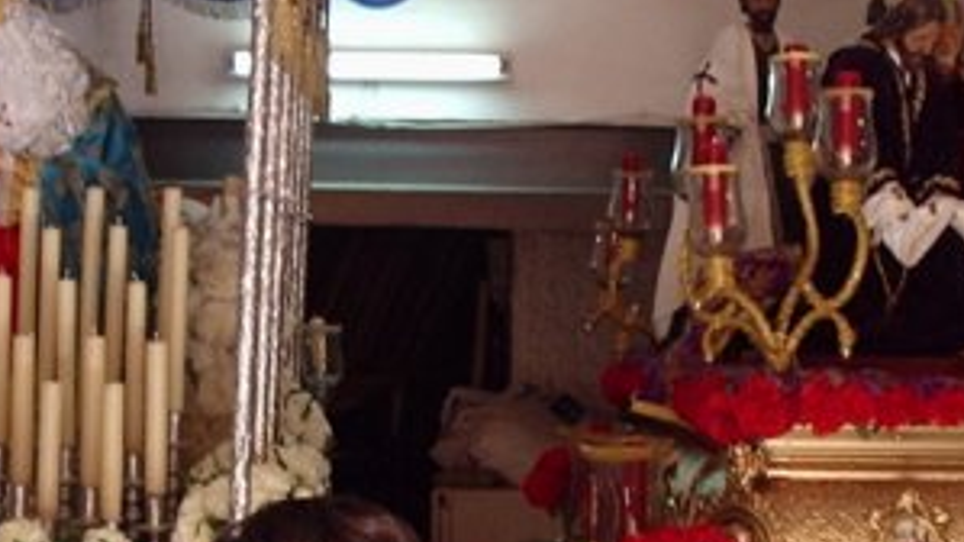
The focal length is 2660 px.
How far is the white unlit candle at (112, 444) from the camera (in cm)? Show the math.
Opposite edges: (113, 382), (110, 525)
Actual size: about 28.6 cm
Apparent size = sqrt((113 - 110)^2 + (525 - 382)^2) = 143 px
Distance = focal length * actual size / apparent size = 2660 * 28.6 / 143 = 532.0 cm
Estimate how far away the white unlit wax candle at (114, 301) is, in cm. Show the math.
Opposite edges: (116, 223), (111, 379)
Actual size: about 35.0 cm
Apparent size = sqrt((116 - 111)^2 + (379 - 223)^2) = 156 px
Distance = focal length * actual size / apparent size = 2660 * 35.0 / 156 = 596.8 cm
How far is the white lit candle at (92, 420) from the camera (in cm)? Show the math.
Opposite edges: (94, 335), (87, 487)
Actual size: about 31.0 cm
Apparent size = sqrt((94 - 87)^2 + (487 - 335)^2) = 152 px
Distance = focal length * actual size / apparent size = 2660 * 31.0 / 152 = 542.5 cm
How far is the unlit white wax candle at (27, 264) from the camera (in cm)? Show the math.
Opposite edges: (30, 182), (27, 331)
Actual size: about 33.7 cm
Apparent size = sqrt((30 - 27)^2 + (331 - 182)^2) = 149 px
Distance = focal length * actual size / apparent size = 2660 * 33.7 / 149 = 601.6 cm
